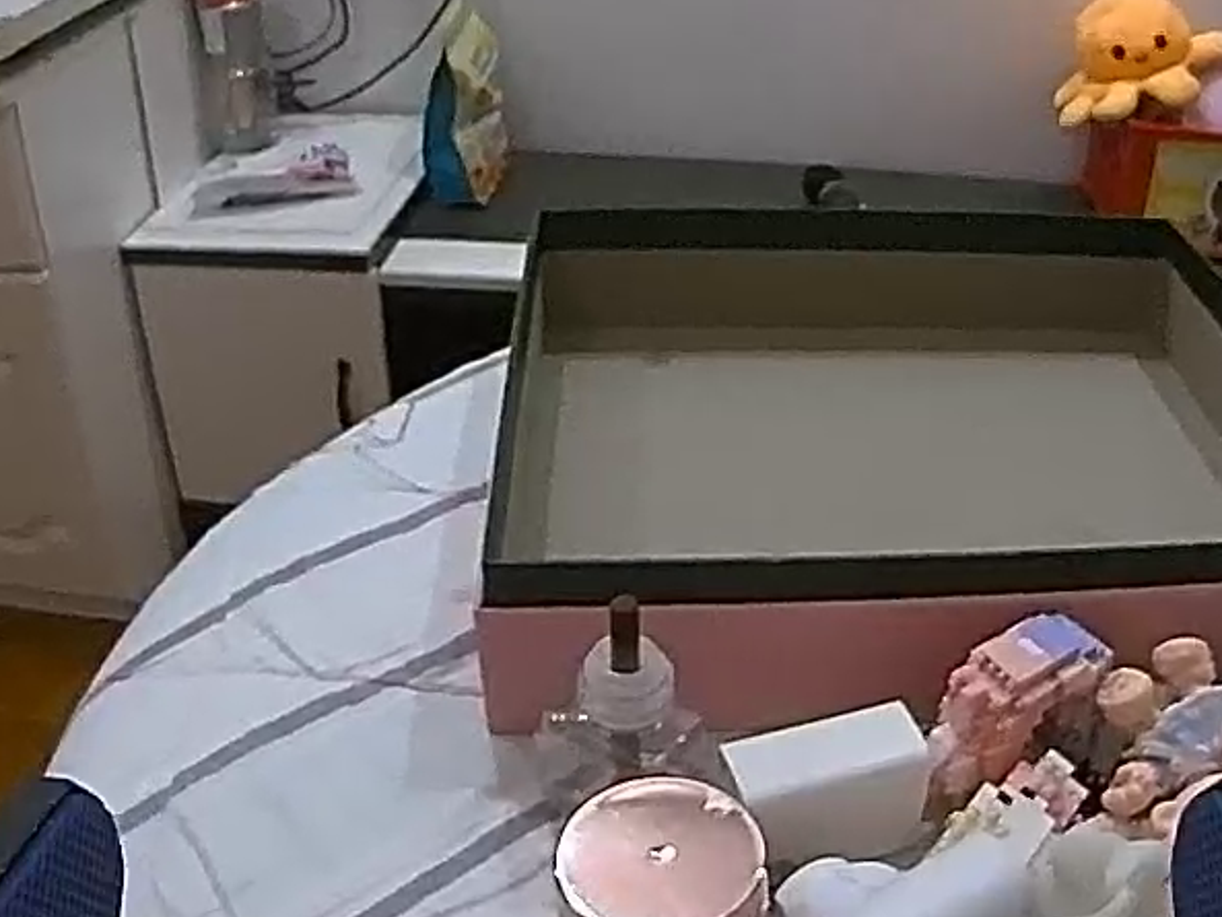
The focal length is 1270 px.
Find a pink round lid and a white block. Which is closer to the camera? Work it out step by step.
Pink round lid: at (666, 872), depth ≈ 25.3 cm
White block: at (827, 773), depth ≈ 29.3 cm
Compare the depths: 25.3 < 29.3
Closer: pink round lid
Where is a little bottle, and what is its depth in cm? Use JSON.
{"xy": [611, 701], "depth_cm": 29.8}
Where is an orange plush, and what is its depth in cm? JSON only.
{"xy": [1144, 50], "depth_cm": 127.1}
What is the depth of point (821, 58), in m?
1.501
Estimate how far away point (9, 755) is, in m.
1.240
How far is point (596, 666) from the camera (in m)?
0.302
